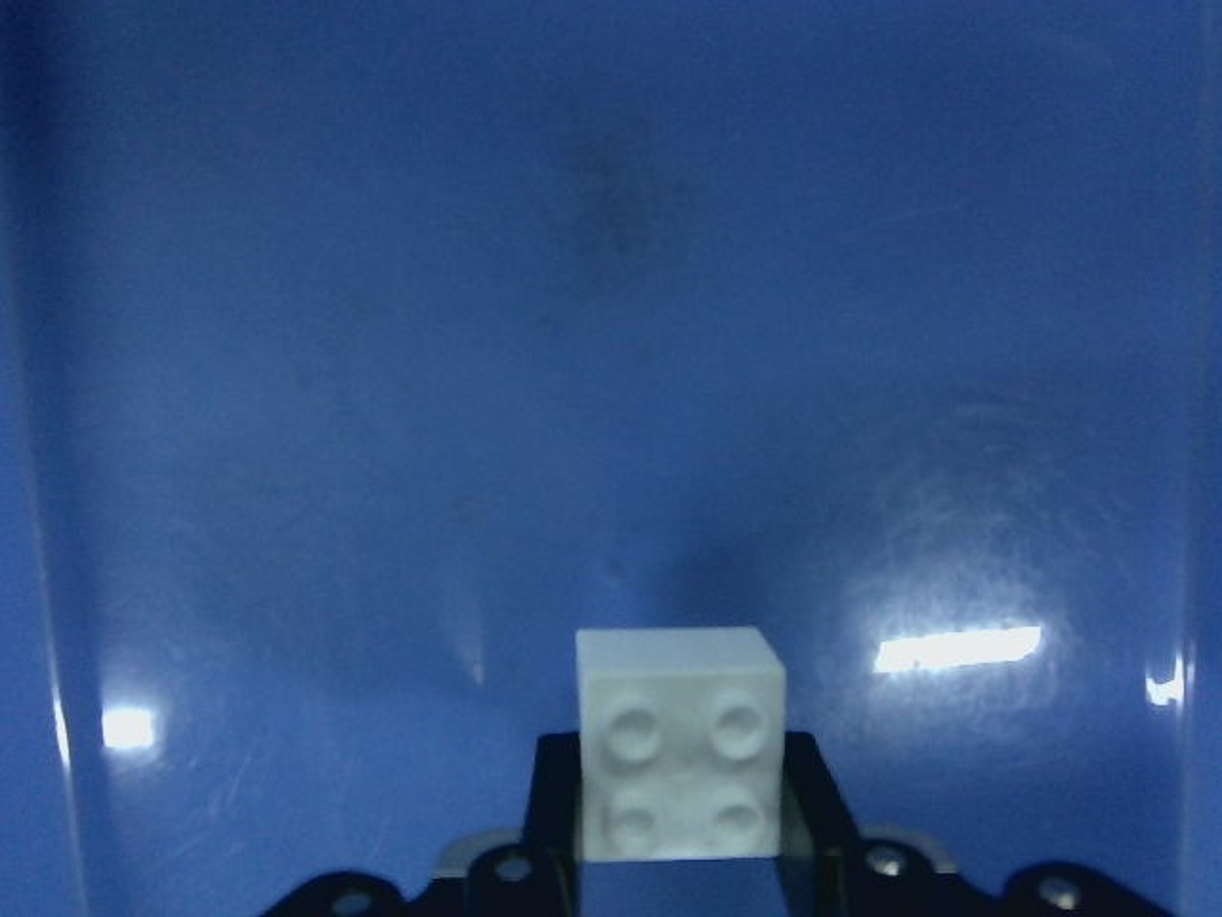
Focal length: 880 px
In reality, the block is 3 cm wide.
Looking through the camera, the block is about 14 cm away.
